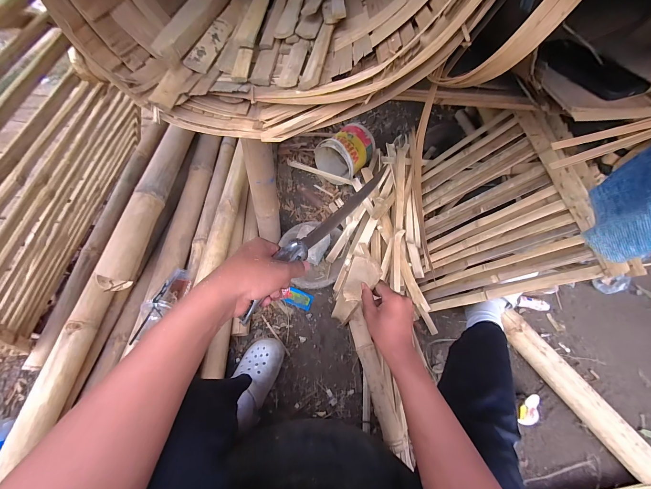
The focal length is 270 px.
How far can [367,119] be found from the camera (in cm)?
135.4

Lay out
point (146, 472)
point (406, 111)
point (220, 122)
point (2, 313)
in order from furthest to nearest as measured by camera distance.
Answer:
point (406, 111) → point (2, 313) → point (220, 122) → point (146, 472)

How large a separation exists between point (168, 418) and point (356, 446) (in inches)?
16.70

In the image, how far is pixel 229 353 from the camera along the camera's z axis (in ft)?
2.629

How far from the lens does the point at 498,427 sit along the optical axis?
0.447 m

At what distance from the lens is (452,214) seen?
84.1 cm

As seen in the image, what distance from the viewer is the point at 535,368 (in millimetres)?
773

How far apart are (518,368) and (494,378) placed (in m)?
0.335

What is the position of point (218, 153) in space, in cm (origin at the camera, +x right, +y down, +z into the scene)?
(-39.0, -33.3, 99.9)

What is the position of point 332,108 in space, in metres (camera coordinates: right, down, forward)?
(0.008, -0.163, 0.330)

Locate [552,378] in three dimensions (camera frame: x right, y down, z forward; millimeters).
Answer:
(616, 364, 743)

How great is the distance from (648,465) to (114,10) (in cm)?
131.5

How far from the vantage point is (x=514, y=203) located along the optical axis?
708 millimetres

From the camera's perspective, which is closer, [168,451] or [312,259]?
[168,451]

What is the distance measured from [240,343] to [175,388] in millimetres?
616

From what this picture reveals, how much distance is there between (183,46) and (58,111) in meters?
0.321

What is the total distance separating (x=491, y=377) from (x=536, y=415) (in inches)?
13.53

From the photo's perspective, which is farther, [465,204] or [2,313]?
[465,204]

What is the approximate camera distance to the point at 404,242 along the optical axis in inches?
34.53

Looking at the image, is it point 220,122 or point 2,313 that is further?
point 2,313

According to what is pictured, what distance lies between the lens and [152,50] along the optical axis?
1.181 ft

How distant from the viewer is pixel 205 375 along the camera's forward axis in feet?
2.293

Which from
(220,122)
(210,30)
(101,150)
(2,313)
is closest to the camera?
(220,122)
